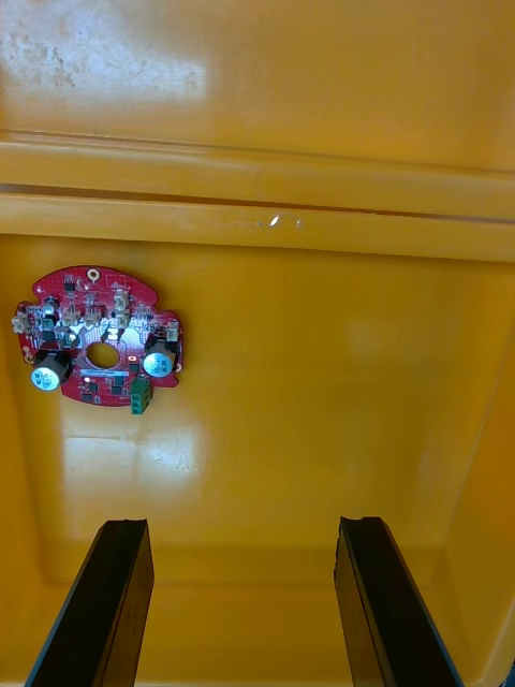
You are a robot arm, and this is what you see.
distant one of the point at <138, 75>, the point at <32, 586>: point at <32, 586>
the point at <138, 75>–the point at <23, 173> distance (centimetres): 8.3
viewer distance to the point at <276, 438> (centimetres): 27.3
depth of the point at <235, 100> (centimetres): 20.2
